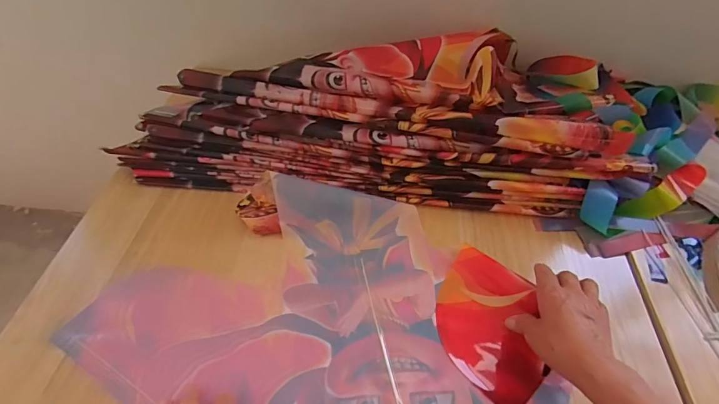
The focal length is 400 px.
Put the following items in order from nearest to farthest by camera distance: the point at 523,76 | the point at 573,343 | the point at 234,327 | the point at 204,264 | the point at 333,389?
the point at 573,343
the point at 333,389
the point at 234,327
the point at 204,264
the point at 523,76

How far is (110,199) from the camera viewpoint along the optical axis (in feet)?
1.925

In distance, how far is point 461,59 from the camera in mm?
650

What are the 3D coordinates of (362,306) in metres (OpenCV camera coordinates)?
(0.004, 0.130, 0.493)

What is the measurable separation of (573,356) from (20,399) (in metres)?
0.551

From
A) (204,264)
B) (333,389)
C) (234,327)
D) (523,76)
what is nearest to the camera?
(333,389)

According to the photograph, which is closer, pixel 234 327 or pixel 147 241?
pixel 234 327

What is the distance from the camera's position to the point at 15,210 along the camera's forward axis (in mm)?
1210

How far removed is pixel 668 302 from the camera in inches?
19.67

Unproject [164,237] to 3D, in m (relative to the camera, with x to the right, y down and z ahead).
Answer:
(-0.274, 0.050, 0.556)

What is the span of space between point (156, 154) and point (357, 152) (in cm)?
30.6

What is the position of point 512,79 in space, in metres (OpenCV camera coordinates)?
(0.271, -0.217, 0.700)

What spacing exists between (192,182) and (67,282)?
0.673 ft

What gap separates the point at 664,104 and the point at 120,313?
880 millimetres

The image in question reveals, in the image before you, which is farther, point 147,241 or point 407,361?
point 147,241

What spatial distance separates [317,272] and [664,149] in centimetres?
55.6

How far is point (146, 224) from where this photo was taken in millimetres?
572

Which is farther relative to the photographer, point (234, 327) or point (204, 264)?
point (204, 264)

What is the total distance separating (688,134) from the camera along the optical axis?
70.0 cm

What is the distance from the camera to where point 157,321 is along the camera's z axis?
1.561ft

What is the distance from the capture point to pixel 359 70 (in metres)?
0.658

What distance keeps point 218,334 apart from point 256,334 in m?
0.044

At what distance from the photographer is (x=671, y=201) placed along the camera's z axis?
566 mm
